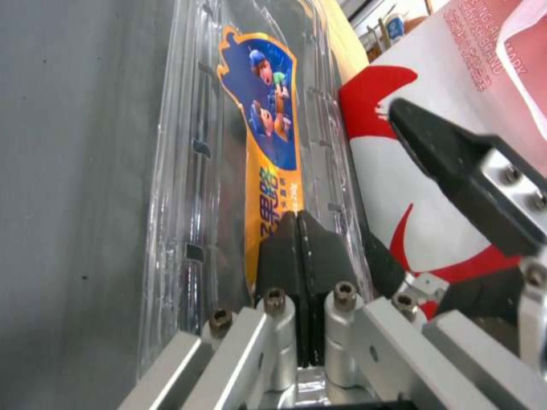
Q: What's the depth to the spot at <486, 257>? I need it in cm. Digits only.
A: 23.8
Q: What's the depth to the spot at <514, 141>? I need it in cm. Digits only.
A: 23.4
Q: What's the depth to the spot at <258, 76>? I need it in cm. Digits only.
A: 16.2
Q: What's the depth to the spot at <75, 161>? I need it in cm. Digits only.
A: 10.4
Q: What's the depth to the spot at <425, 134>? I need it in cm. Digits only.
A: 10.4
